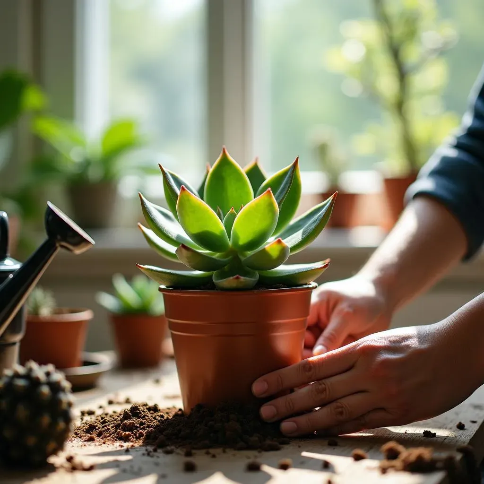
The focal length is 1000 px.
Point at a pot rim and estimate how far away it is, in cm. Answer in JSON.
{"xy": [237, 293], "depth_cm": 86.5}
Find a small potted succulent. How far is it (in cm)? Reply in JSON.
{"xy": [233, 275], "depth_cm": 88.6}
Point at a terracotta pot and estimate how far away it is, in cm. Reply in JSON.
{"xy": [233, 339], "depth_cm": 87.9}
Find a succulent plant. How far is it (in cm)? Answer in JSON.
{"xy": [233, 228], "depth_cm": 86.7}
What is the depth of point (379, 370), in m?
0.86
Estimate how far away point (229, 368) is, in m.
0.88
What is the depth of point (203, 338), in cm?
88.4
